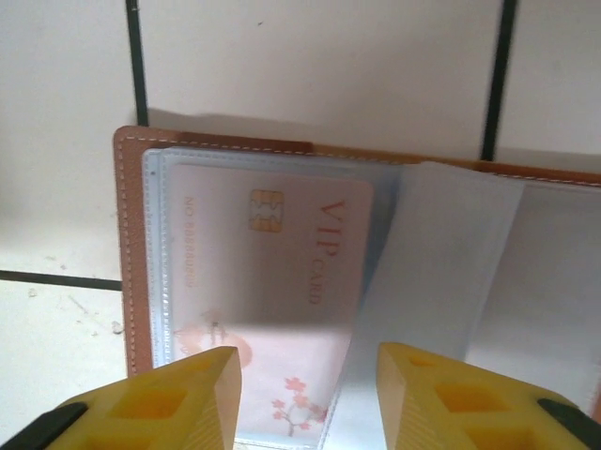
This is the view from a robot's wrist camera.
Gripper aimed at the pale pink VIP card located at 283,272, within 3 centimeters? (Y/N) Y
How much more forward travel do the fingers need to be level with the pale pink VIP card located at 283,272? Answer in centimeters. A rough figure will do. 2
